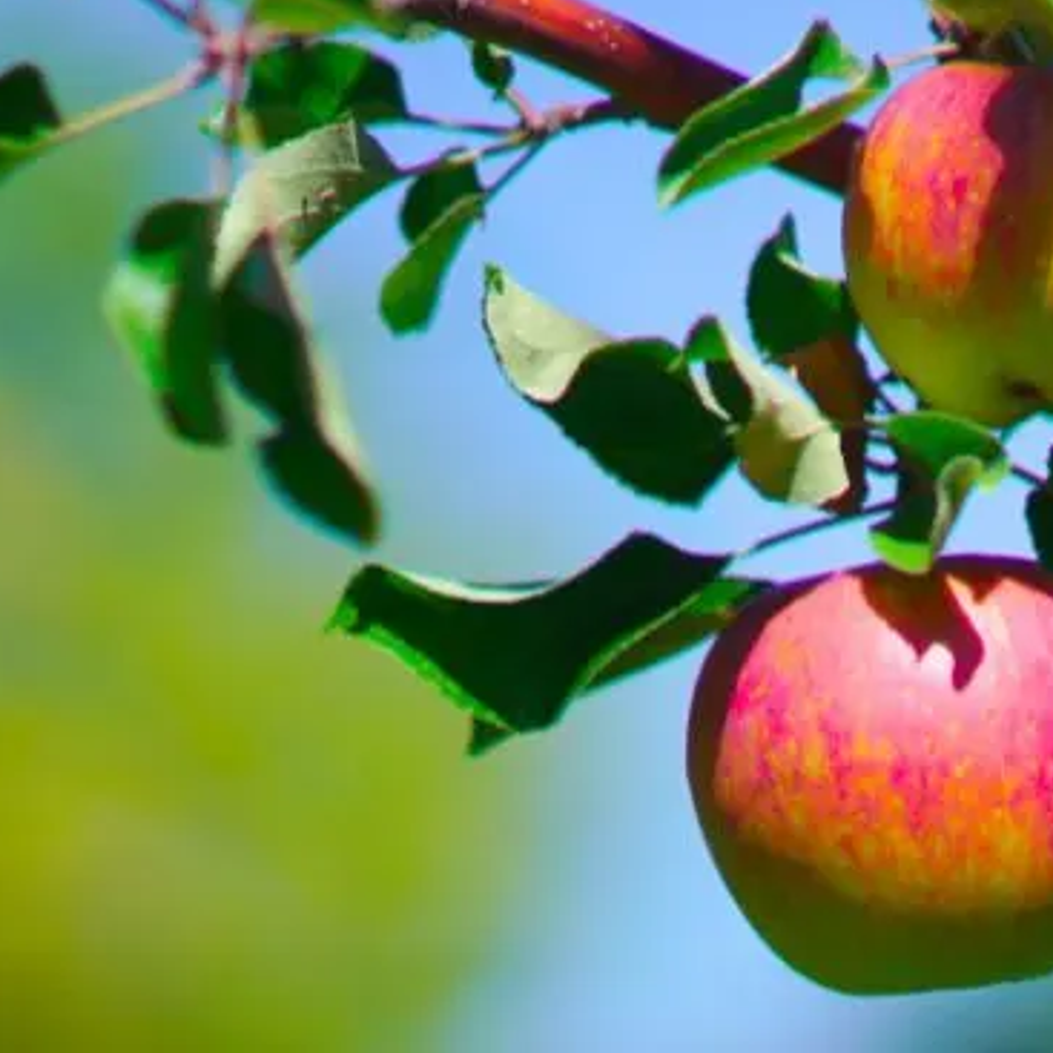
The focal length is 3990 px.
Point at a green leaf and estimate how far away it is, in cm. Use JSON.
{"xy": [532, 624], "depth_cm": 62.0}
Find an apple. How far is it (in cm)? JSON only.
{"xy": [925, 776], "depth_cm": 62.5}
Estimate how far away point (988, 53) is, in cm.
66.1
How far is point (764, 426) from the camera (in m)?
0.622
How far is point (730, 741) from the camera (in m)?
0.635
